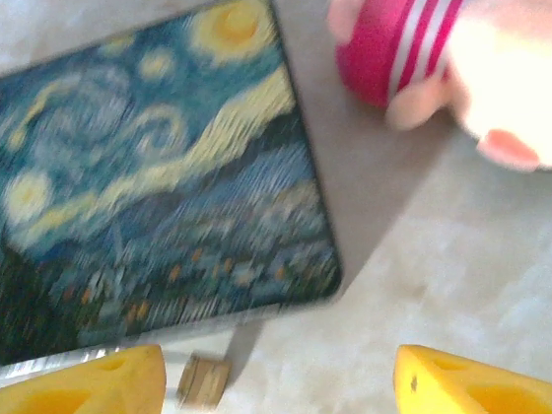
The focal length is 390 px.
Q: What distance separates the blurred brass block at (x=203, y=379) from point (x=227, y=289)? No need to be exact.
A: 0.09 m
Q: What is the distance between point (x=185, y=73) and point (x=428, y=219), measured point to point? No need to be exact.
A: 0.17 m
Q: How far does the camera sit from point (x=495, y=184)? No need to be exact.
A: 0.25 m
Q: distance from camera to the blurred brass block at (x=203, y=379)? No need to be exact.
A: 0.23 m
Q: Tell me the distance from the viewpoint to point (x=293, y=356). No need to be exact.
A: 0.24 m
